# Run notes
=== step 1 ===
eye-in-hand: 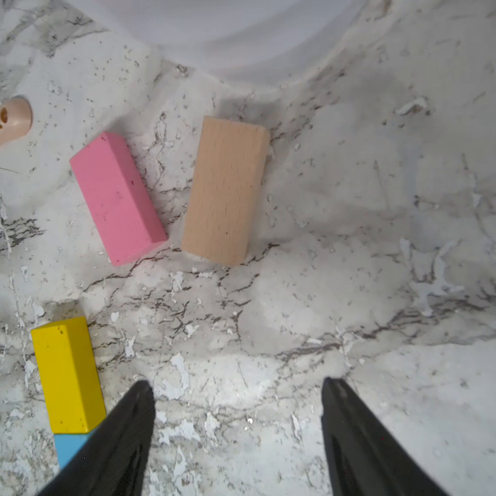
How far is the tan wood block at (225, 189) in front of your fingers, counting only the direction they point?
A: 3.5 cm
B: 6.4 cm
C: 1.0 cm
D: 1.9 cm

B

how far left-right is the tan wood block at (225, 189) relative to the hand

0.3 cm left.

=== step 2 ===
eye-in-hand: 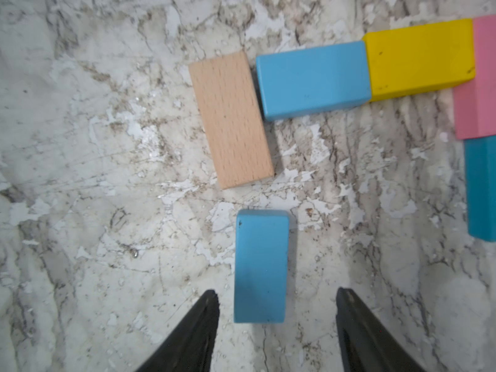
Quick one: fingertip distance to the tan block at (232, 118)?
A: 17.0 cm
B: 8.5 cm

B

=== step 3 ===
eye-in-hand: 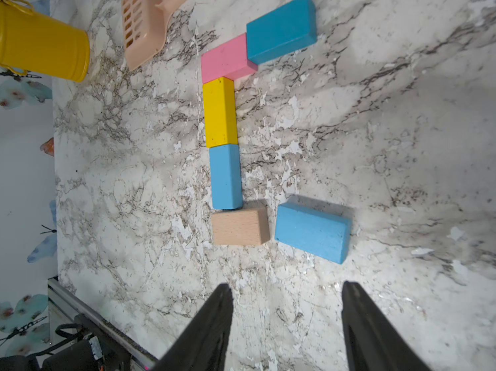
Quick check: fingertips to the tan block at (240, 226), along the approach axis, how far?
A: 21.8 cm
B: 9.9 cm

B

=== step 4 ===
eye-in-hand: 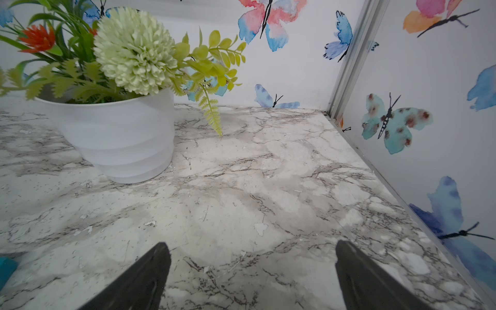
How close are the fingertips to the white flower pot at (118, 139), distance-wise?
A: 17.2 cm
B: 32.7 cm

A

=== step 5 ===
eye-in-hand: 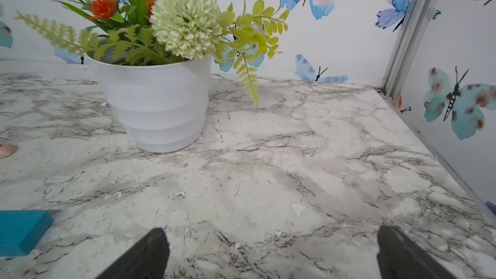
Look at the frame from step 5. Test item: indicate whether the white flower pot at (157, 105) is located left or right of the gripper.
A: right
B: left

B

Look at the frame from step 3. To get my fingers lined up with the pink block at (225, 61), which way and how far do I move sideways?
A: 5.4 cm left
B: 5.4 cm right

A

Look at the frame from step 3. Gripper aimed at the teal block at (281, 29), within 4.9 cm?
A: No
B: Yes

A

